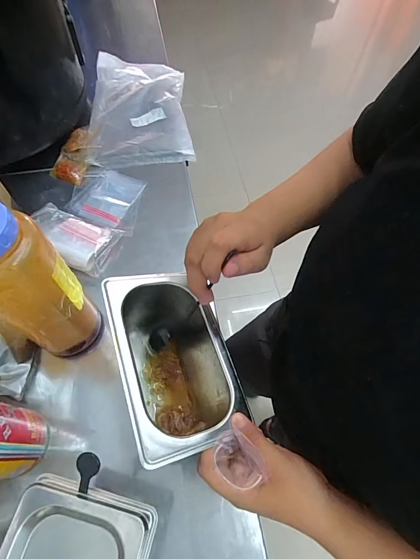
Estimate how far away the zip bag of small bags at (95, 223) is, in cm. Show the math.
Endpoints: (57, 250), (146, 184)
Physical size ≈ 17.6 cm
Size in pixels = sqrt((146 - 57)^2 + (250 - 184)^2) = 111 px
Focal length ≈ 330 px
Depth = focal length * physical size / size in pixels = 330 * 17.6 / 111 = 52.3 cm
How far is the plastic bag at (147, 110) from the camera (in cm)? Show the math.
Endpoints: (106, 52), (106, 169)
Physical size ≈ 23.3 cm
Size in pixels = 169 - 52 = 117 px
Depth = focal length * physical size / size in pixels = 330 * 23.3 / 117 = 65.7 cm
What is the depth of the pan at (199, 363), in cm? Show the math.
Endpoints: (153, 274), (193, 455)
Physical size ≈ 20.3 cm
Size in pixels = sqrt((193 - 153)^2 + (455 - 274)^2) = 185 px
Depth = focal length * physical size / size in pixels = 330 * 20.3 / 185 = 36.2 cm
